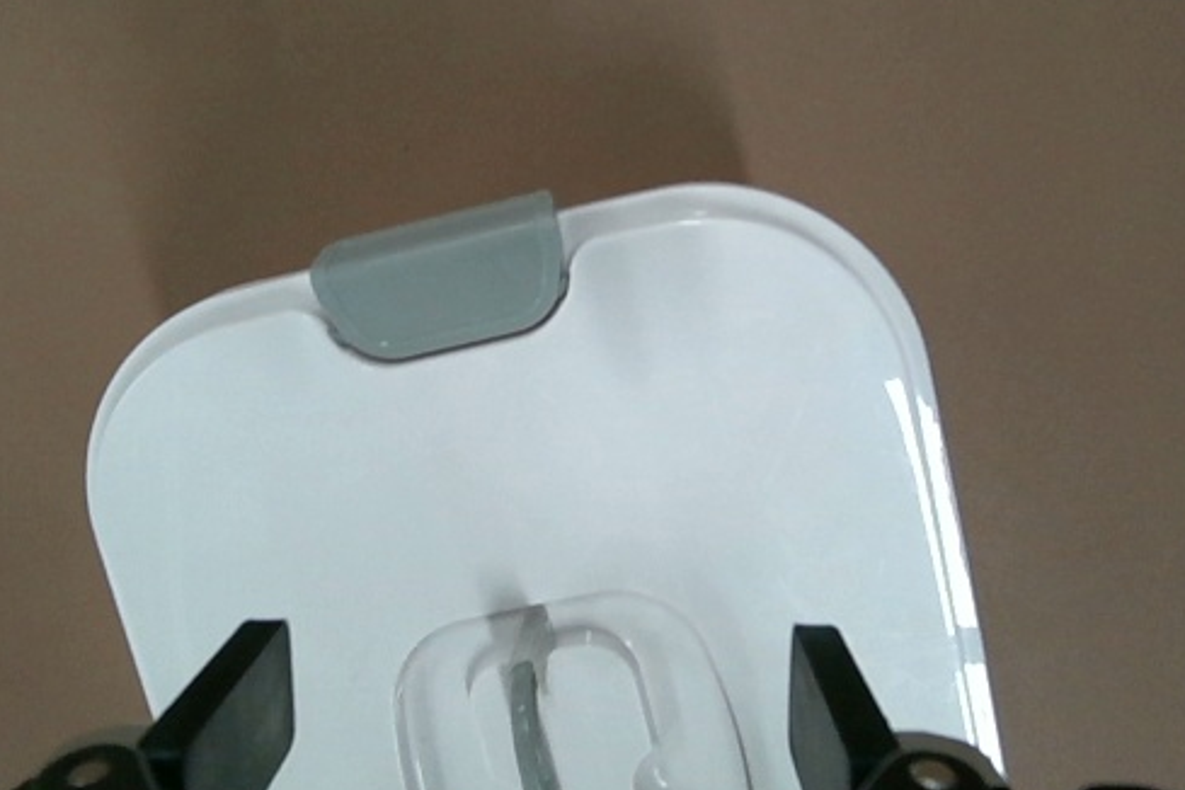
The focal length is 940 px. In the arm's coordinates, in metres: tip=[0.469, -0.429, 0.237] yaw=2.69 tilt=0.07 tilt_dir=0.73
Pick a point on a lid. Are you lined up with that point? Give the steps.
Lid: pixel (539, 548)
Going straight down, the gripper lands at: (569, 510)
Error right in the image ≈ -0.008 m
Error up in the image ≈ -0.011 m
Image right, in the arm's axes = (cos(yaw), sin(yaw)) = (cos(2.69), sin(2.69)) = (-0.900, 0.436)
Image up, in the arm's axes = (-sin(yaw), cos(yaw)) = (-0.436, -0.900)
Move = error right × image right + error up × image up = -0.008 × (-0.900, 0.436) + (-0.011) × (-0.436, -0.900) = (0.012, 0.006) m
New position = tip + move = (0.469, -0.429) + (0.012, 0.006) = (0.481, -0.423) m
Distance to move = √(0.012² + 0.006²) = 0.013 m
Lined up (within 0.02 m)? 0.013 < 0.02, so yes
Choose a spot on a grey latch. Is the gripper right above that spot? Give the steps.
Grey latch: pixel (476, 275)
Going straight down, the gripper lands at: (569, 510)
Error right in the image ≈ -0.021 m
Error up in the image ≈ 0.064 m
Image right, in the arm's axes = (cos(yaw), sin(yaw)) = (cos(2.69), sin(2.69)) = (-0.900, 0.436)
Image up, in the arm's axes = (-sin(yaw), cos(yaw)) = (-0.436, -0.900)
Move = error right × image right + error up × image up = -0.021 × (-0.900, 0.436) + 0.064 × (-0.436, -0.900) = (-0.009, -0.067) m
New position = tip + move = (0.469, -0.429) + (-0.009, -0.067) = (0.460, -0.496) m
Distance to move = √((-0.009)² + (-0.067)²) = 0.068 m
Lined up (within 0.02 m)? 0.068 ≥ 0.02, so no
